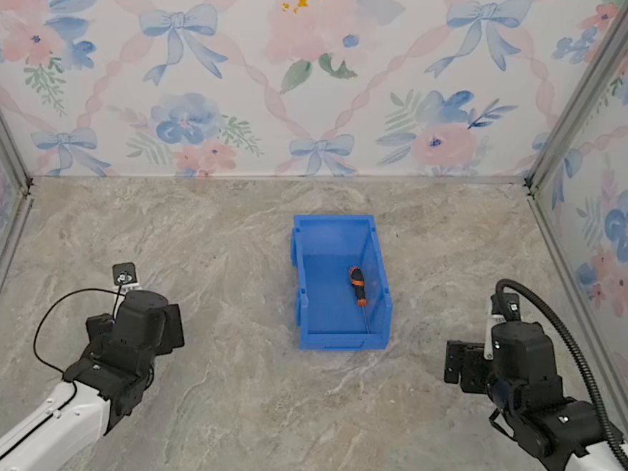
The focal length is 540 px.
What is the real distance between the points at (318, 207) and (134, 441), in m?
0.605
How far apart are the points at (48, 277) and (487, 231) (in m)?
0.909
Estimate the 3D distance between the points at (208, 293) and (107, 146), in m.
0.417
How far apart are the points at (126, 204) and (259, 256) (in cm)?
32.2
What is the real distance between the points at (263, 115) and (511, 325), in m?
0.656
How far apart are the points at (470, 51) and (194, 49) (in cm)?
52.3
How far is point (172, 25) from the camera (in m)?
0.979
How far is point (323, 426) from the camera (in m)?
0.881
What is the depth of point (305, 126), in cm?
116.1
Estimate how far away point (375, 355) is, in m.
0.955
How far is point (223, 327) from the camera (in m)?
0.992
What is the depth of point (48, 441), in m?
0.515
